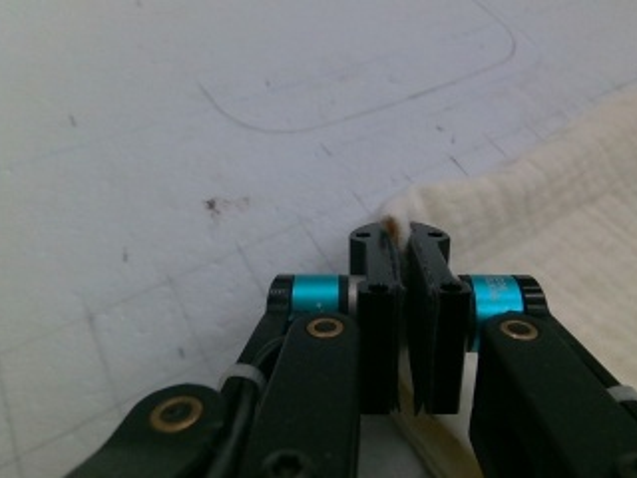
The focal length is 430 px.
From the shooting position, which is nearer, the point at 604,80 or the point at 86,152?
the point at 86,152

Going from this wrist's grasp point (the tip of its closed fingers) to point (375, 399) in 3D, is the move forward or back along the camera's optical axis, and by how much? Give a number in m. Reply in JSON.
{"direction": "back", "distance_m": 0.032}

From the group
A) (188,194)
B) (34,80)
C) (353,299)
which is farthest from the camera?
(34,80)

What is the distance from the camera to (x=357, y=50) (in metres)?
0.180

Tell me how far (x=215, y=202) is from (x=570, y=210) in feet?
0.381

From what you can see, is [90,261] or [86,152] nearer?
[90,261]

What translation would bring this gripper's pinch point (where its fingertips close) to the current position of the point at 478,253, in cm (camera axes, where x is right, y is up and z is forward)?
(2.5, 0.3, 0.3)

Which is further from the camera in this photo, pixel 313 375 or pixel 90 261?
pixel 90 261

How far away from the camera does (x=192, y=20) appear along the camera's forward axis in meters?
0.182

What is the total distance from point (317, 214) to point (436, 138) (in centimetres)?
5.7

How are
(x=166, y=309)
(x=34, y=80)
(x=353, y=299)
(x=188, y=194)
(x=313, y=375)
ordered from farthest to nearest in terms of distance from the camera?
1. (x=34, y=80)
2. (x=188, y=194)
3. (x=166, y=309)
4. (x=353, y=299)
5. (x=313, y=375)

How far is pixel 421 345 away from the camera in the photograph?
83 mm

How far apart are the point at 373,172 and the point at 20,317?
0.104 m

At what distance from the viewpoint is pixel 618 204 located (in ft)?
0.469

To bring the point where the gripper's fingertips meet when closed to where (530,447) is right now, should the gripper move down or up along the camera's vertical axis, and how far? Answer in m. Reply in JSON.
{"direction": "down", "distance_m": 0.020}

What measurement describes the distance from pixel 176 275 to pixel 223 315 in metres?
0.018

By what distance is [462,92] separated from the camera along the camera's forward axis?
170 mm

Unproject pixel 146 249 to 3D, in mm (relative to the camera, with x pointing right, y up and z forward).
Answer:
(-47, -3, 122)

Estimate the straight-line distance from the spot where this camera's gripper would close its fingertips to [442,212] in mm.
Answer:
22

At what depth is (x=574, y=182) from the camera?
0.468 ft

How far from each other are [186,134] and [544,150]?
125mm

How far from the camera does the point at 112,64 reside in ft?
0.535

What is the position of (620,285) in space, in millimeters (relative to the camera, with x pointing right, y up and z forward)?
(92, -14, 125)

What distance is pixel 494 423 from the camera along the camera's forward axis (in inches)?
2.64

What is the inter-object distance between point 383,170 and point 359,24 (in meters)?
0.086

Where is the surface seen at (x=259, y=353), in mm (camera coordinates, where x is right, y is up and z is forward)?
(-10, -19, 74)

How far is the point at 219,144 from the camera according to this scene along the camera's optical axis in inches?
5.72
